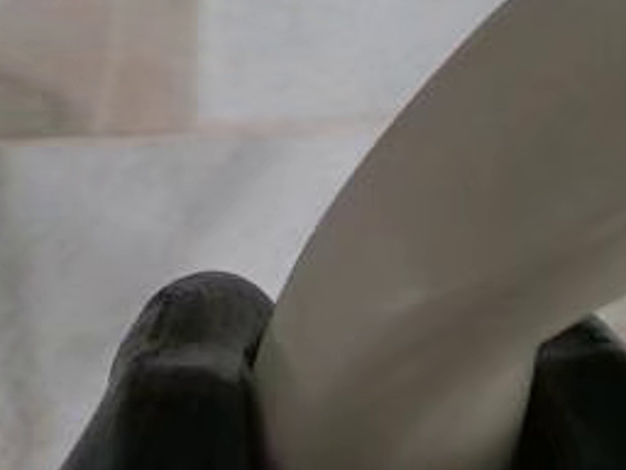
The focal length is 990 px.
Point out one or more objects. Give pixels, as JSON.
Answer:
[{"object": "curved white handle", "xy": [590, 140]}]

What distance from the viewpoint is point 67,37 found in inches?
26.85

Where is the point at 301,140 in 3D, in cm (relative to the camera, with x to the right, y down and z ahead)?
(-0.9, -6.6, 69.7)

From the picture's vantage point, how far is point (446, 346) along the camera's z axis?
6.2 cm

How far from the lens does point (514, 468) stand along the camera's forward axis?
7.2 centimetres

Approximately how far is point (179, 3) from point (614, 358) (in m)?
0.65

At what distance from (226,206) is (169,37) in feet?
0.41

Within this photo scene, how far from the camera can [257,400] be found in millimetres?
71

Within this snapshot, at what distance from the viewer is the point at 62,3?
0.68 m

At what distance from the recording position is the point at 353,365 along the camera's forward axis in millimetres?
64

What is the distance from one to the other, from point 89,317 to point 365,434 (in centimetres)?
62.2

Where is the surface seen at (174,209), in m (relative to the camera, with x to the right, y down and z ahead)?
(-0.096, -0.018, 0.680)

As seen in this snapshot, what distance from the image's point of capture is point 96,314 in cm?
66.6

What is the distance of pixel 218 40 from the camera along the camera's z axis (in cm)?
69.6
